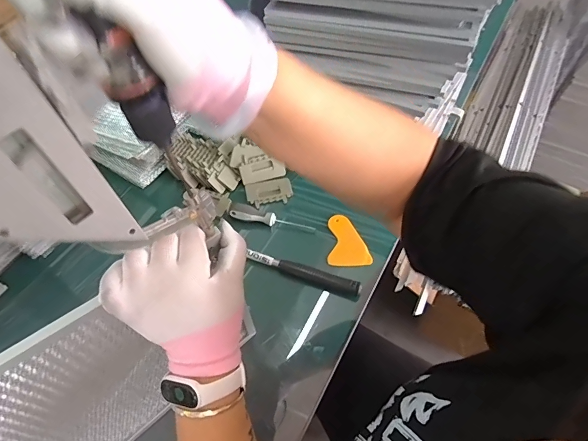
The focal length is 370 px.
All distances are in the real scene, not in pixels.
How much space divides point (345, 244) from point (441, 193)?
301 millimetres

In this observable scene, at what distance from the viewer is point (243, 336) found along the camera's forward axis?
1.740ft

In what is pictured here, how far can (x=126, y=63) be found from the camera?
0.19m

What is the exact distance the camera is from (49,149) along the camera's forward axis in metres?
0.18

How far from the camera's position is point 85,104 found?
0.19 m

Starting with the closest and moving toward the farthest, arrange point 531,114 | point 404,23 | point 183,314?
point 183,314
point 404,23
point 531,114

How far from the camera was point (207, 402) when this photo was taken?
298 millimetres

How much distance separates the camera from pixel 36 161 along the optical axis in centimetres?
18.5

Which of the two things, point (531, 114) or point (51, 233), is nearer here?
point (51, 233)

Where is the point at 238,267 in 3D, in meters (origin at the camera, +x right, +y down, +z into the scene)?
(-0.050, 0.041, 0.323)

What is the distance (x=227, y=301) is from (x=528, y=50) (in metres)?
1.35

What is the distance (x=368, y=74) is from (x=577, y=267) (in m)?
0.50

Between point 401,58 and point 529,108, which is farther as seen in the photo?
point 529,108

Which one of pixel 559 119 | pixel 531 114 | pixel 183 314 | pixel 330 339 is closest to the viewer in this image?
pixel 183 314

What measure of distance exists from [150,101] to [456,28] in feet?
1.67

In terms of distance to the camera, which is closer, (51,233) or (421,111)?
(51,233)

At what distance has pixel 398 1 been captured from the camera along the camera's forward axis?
21.92 inches

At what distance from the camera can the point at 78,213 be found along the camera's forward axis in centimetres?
21.6

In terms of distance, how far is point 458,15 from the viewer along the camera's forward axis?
542mm

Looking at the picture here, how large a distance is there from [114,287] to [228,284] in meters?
0.09

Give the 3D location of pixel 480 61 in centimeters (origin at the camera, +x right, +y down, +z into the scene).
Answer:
(53.7, -46.2, 111.1)

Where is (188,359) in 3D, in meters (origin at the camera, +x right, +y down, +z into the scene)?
(-0.089, 0.116, 0.306)

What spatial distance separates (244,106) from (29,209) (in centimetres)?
13.3
